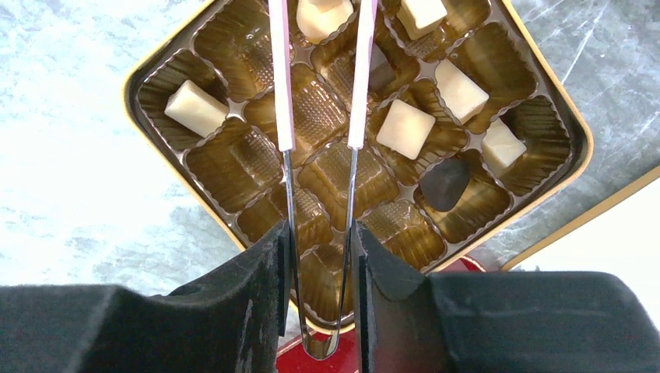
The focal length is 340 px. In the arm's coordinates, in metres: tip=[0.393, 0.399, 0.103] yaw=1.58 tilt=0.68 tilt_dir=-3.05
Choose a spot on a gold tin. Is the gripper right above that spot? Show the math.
Gold tin: at (214, 54)
Spot straight below the gripper: (334, 195)
Gap right in the image: about -0.062 m
Gap up in the image: about 0.082 m
Image right, in the arm's axes = (cos(yaw), sin(yaw)) = (cos(1.58), sin(1.58)) = (-0.009, 1.000)
Image up, in the arm's axes = (-sin(yaw), cos(yaw)) = (-1.000, -0.009)
Move = gap right * image right + gap up * image up = -0.062 * (-0.009, 1.000) + 0.082 * (-1.000, -0.009) = (-0.081, -0.063) m
Goal = tip + move = (0.393, 0.399) + (-0.081, -0.063) = (0.312, 0.336) m
Distance to move = sqrt((-0.081)^2 + (-0.063)^2) = 0.103 m
Lined up (within 0.02 m)? 0.103 >= 0.02, so no
